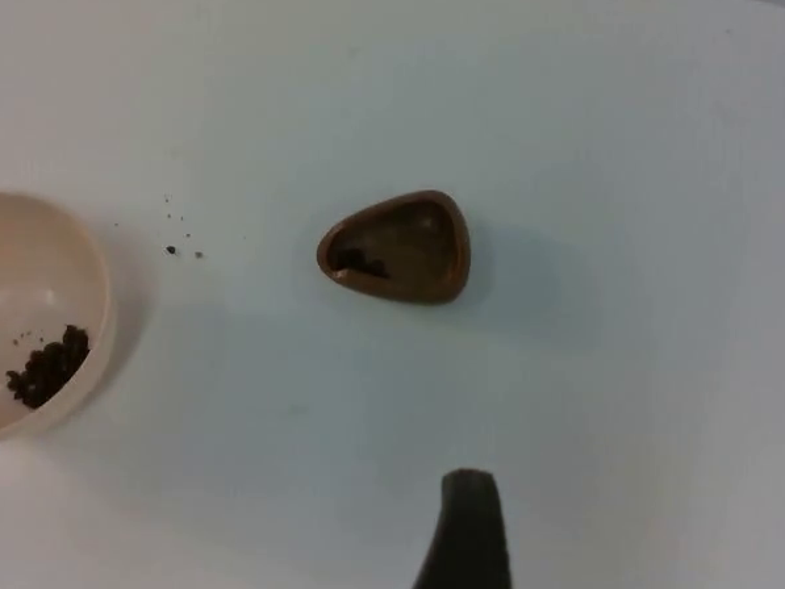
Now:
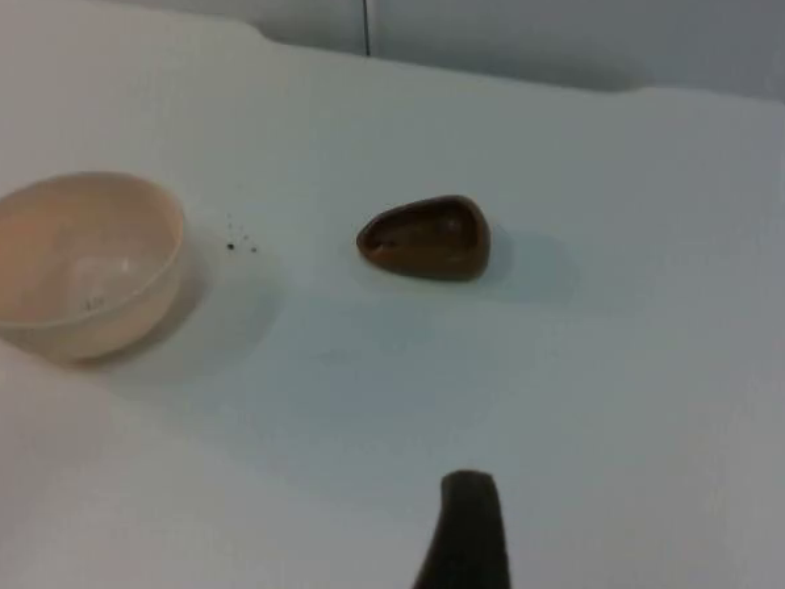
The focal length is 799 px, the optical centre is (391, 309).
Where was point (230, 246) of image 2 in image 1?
[170, 249]
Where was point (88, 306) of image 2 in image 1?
[13, 347]
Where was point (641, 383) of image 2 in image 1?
[633, 447]
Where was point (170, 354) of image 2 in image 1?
[114, 413]
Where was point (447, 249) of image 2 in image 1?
[423, 272]
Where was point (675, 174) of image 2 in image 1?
[690, 135]
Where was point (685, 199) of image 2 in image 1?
[699, 175]
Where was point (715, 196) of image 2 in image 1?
[734, 171]
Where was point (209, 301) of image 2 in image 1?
[152, 335]
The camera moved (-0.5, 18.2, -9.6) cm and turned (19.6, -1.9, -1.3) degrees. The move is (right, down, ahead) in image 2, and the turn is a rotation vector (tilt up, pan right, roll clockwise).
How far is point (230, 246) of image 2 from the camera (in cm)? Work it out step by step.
Same point in image 1: (170, 249)
Lens distortion: small
Corrected for the turn = (170, 249) rotated by (-19.6, 1.9, 1.3) degrees = (190, 522)
Shift in y = 522 - 246 = 276 px
Pixels from centre = 522 - 309 = 213 px
Depth = (focal length · move down - pixels from centre · move ahead) / shift = (799 · 18.2 - 213 · (-9.6)) / 276 = (14541.8 - (-2044.8)) / 276 = 16586.6 / 276 = 60.1 cm
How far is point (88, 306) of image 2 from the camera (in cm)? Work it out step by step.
Same point in image 1: (13, 347)
Lens distortion: small
Corrected for the turn = (13, 347) rotated by (-19.6, 1.9, 1.3) degrees = (14, 625)
Shift in y = 625 - 306 = 319 px
Pixels from centre = 625 - 309 = 316 px
Depth = (focal length · move down - pixels from centre · move ahead) / shift = (799 · 18.2 - 316 · (-9.6)) / 319 = (14541.8 - (-3033.6)) / 319 = 17575.4 / 319 = 55.1 cm
